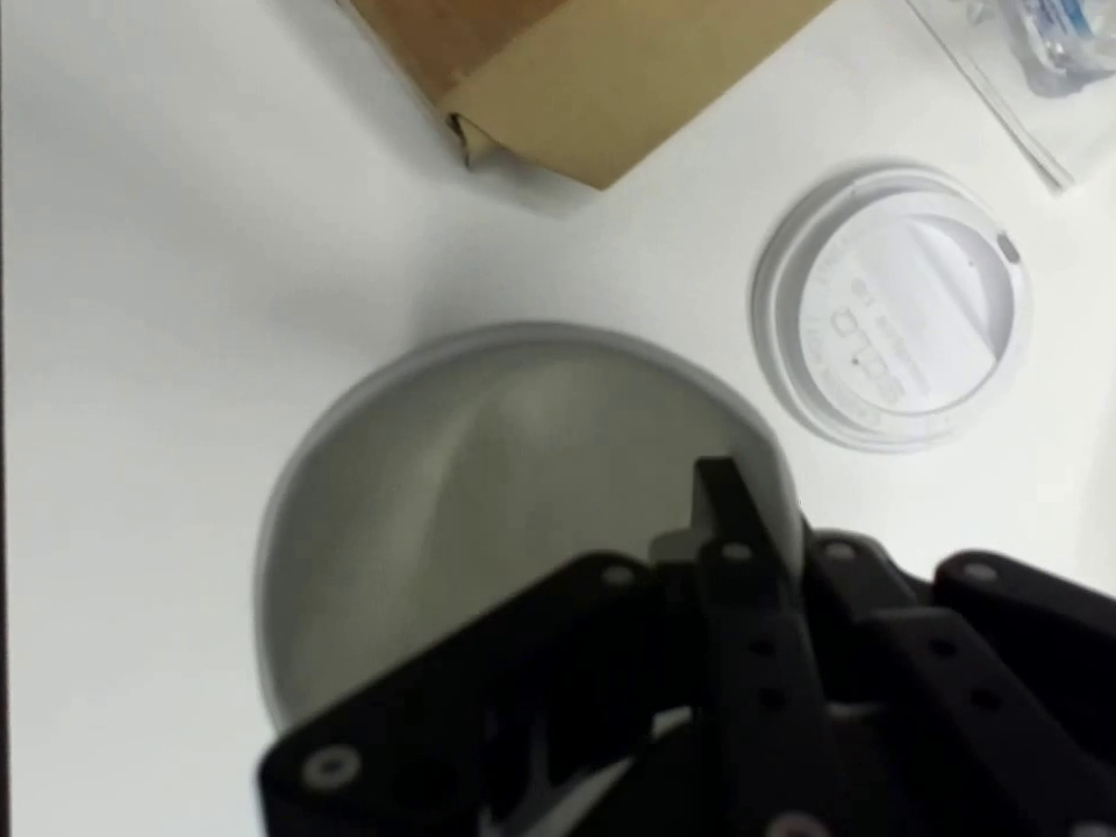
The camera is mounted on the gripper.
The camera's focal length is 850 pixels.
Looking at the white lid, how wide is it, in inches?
Around 3.3 inches

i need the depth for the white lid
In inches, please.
Around 10.4 inches

